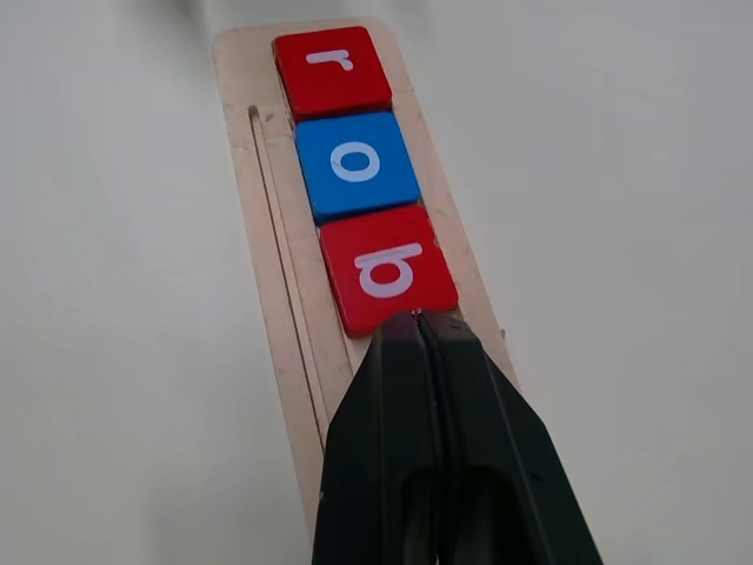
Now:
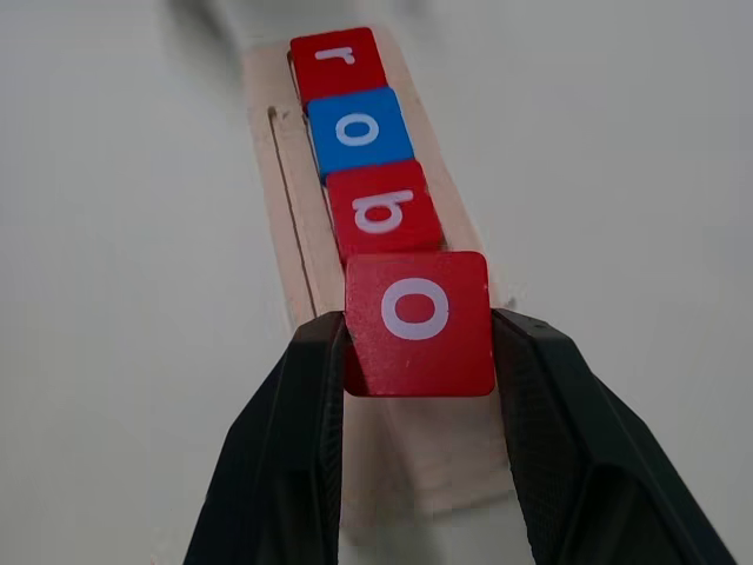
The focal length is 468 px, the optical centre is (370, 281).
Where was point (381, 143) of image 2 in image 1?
[383, 179]
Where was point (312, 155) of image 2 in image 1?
[298, 183]
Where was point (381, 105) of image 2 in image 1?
[382, 133]
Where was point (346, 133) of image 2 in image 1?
[343, 165]
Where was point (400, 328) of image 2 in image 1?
hidden
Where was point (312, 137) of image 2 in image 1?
[300, 162]
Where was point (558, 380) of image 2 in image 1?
on the gripper
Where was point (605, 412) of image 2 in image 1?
on the gripper
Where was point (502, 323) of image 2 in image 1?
on the gripper
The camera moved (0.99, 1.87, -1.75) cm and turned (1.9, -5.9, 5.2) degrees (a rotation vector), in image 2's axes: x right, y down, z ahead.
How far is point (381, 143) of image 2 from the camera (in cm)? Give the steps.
Same point in image 1: (383, 179)
Lens distortion: small
Corrected for the turn = (383, 179) rotated by (-1.9, 5.9, -5.2) degrees = (423, 192)
Parallax in y = 192 - 143 = 49 px
Pixels from centre = 192 - 281 = -89 px
Depth = (focal length · move down - pixels from centre · move ahead) / parallax = (468 · 1.87 - (-89) · (-1.75)) / 49 = (875.16 - 155.75) / 49 = 719.41 / 49 = 14.7 cm
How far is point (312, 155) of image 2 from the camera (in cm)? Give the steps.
Same point in image 1: (298, 183)
Lens distortion: small
Corrected for the turn = (298, 183) rotated by (-1.9, 5.9, -5.2) degrees = (339, 205)
Parallax in y = 205 - 155 = 50 px
Pixels from centre = 205 - 281 = -76 px
Depth = (focal length · move down - pixels from centre · move ahead) / parallax = (468 · 1.87 - (-76) · (-1.75)) / 50 = (875.16 - 133) / 50 = 742.16 / 50 = 14.8 cm
